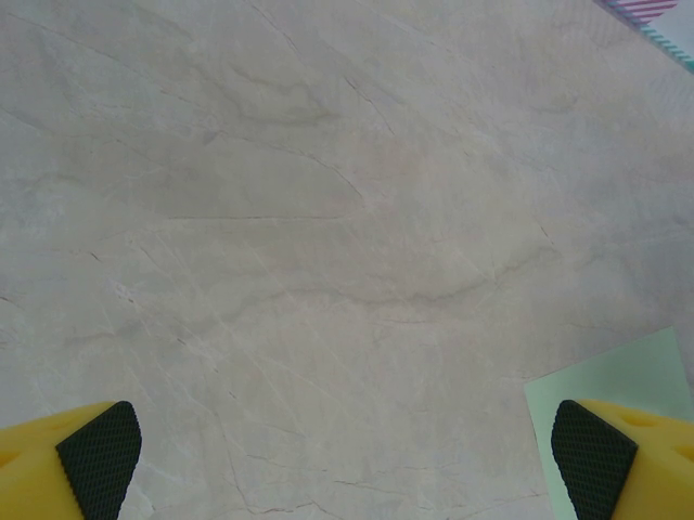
camera to the spot at pixel (676, 242) distance pls

408 mm

Next: depth of the spot at pixel (242, 275) minus depth of the spot at pixel (652, 481).

172 mm

Checking: how far is the spot at pixel (565, 426) from my camera right now?

88 mm

